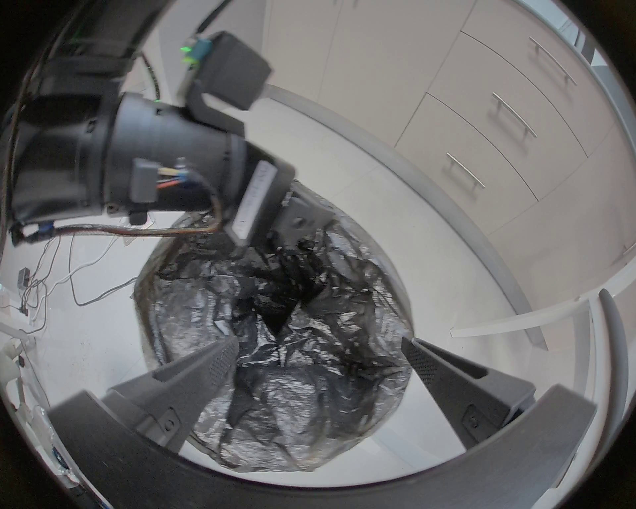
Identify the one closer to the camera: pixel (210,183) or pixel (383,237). Pixel (210,183).
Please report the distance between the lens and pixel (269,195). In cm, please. 8.0 centimetres.
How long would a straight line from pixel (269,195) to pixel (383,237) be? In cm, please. 46.2 centimetres.
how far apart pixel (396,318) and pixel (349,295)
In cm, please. 4.9 centimetres.
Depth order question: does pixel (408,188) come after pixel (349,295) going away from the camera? Yes.
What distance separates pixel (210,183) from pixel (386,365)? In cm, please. 17.9 centimetres.
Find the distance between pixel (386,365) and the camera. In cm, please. 12.3 centimetres.
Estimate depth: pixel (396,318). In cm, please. 13.2 centimetres.
